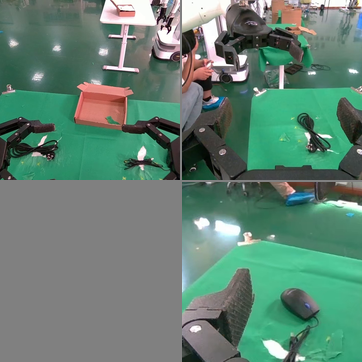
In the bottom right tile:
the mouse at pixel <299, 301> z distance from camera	2.4 feet
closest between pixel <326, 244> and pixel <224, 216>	Pixel <326, 244>
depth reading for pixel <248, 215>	9.6 feet
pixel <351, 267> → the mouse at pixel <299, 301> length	0.8 feet
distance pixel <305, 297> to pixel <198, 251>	6.0 feet
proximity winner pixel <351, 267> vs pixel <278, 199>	Pixel <351, 267>
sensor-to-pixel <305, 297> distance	2.5 feet
